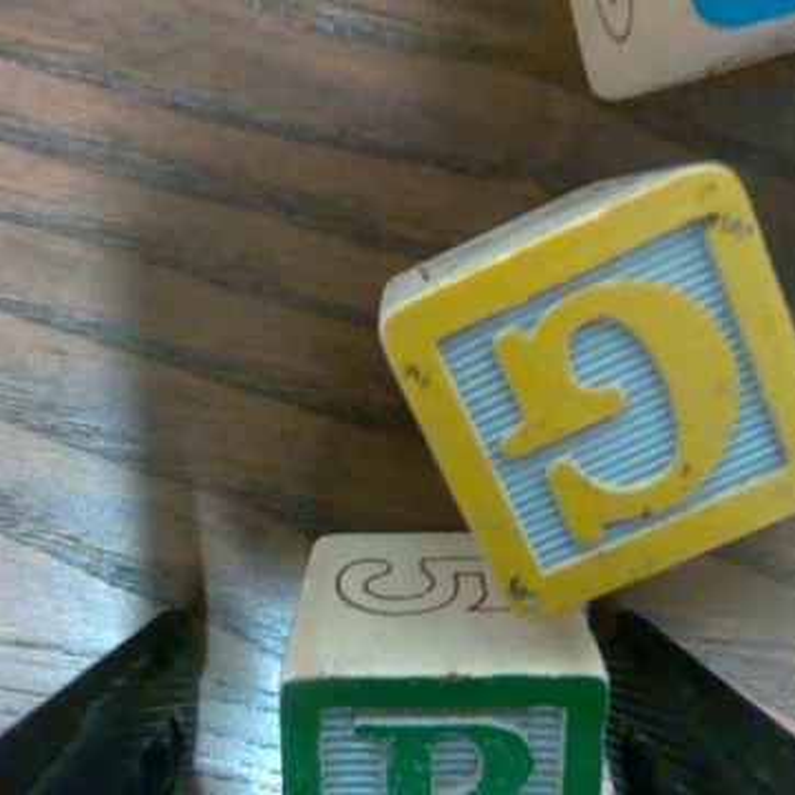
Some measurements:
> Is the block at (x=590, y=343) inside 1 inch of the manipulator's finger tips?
No
